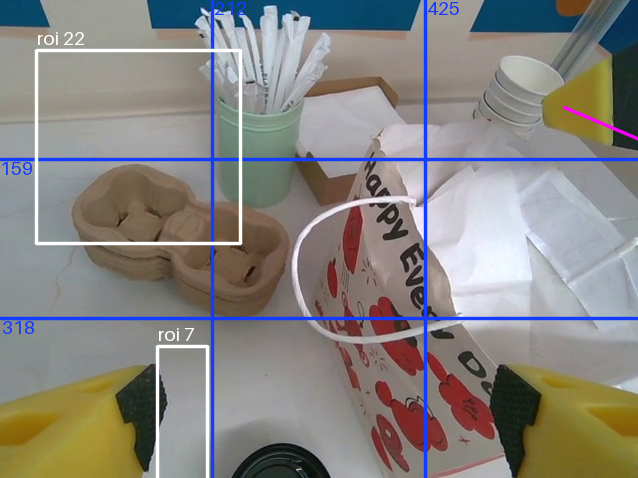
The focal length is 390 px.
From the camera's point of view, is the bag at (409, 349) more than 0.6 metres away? No.
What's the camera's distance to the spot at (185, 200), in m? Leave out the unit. 0.426
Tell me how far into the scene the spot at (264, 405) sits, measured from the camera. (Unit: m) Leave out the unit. 0.398
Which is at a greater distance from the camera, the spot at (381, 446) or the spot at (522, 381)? spot at (381, 446)
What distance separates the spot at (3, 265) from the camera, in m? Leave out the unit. 0.440
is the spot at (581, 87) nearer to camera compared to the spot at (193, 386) Yes.
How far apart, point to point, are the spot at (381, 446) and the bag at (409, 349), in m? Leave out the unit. 0.165
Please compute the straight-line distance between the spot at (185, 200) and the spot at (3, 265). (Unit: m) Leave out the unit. 0.226
